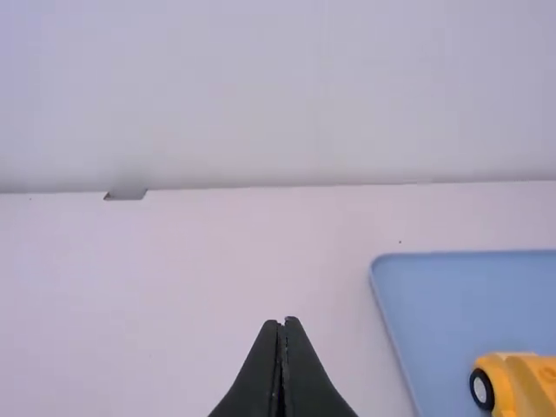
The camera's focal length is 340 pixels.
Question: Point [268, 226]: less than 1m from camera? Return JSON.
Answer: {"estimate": true}

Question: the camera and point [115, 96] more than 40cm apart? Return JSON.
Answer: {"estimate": true}

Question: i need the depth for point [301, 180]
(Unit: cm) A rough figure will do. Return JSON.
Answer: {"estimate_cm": 60}

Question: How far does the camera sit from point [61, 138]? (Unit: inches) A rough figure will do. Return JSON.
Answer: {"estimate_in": 22}

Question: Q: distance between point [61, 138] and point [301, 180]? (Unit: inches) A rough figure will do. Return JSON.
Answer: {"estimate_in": 16}

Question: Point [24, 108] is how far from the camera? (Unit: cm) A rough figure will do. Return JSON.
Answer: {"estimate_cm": 53}

